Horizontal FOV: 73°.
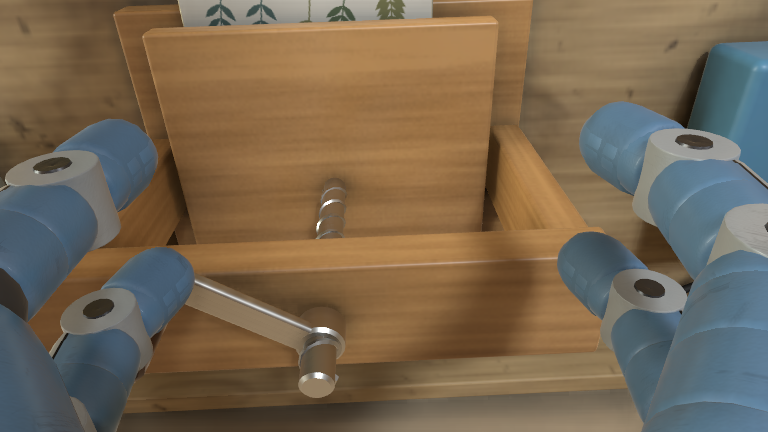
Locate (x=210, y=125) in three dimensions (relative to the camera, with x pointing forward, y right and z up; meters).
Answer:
(0.268, -0.090, 0.047)

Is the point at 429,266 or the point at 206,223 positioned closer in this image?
the point at 429,266

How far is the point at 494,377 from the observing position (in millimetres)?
353

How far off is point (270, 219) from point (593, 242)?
20.2 centimetres

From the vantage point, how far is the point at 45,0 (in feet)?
0.92

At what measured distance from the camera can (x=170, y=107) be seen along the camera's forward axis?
26.2 centimetres

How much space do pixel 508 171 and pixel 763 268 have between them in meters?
0.20

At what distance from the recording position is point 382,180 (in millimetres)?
288

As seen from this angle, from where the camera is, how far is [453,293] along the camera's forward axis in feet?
0.63

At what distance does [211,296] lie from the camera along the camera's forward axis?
0.17 m

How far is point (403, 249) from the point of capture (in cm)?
19.2

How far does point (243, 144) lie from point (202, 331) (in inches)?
4.42

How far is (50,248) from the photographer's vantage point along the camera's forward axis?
0.282 feet

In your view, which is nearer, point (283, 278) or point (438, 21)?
point (283, 278)

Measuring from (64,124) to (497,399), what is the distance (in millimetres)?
351

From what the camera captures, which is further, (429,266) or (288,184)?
(288,184)

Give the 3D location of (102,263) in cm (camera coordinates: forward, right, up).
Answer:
(18.9, -10.3, -1.7)

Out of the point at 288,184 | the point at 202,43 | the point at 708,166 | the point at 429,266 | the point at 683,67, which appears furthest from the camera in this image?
the point at 683,67

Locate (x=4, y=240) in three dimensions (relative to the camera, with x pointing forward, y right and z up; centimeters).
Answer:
(8.0, -5.9, -0.4)

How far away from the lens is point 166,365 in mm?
206

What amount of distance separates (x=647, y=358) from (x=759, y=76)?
237mm

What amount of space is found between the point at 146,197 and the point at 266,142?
65 millimetres

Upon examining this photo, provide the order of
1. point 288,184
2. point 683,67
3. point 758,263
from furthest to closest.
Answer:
point 683,67, point 288,184, point 758,263
